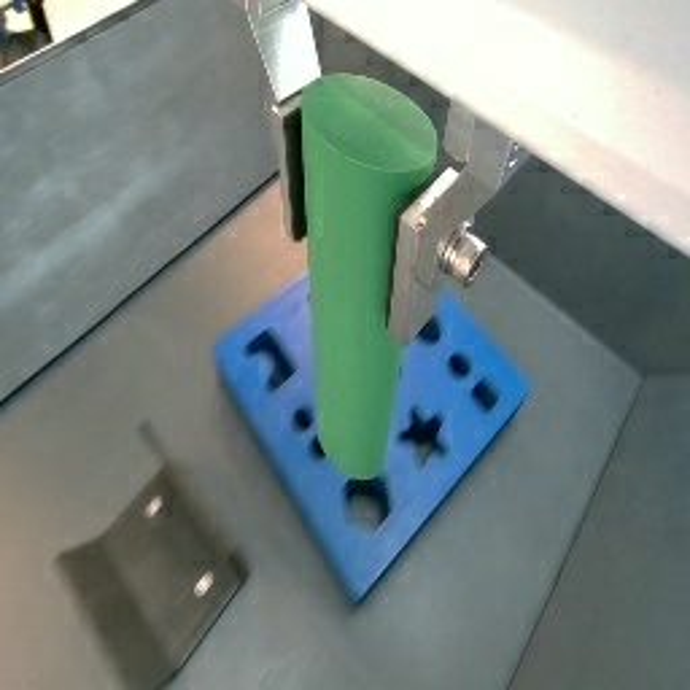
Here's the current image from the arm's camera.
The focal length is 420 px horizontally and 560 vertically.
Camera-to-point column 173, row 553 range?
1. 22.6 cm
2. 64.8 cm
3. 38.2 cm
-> 3
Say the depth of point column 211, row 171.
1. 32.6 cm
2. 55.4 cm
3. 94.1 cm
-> 2
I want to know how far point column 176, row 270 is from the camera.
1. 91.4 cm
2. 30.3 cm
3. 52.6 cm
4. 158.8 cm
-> 3
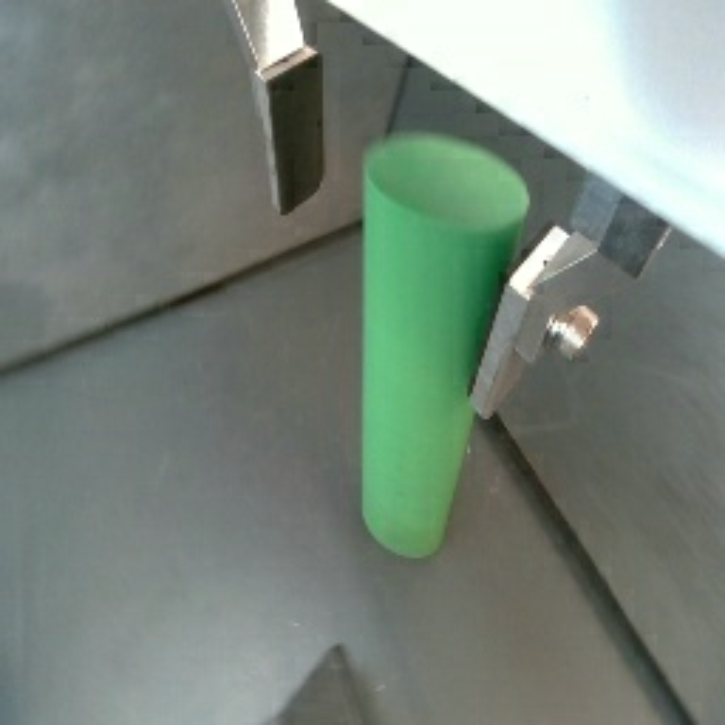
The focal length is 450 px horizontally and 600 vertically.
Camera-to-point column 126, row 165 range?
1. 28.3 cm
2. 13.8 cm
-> 1
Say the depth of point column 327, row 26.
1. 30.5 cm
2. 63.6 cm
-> 1
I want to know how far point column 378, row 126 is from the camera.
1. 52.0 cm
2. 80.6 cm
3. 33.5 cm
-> 3
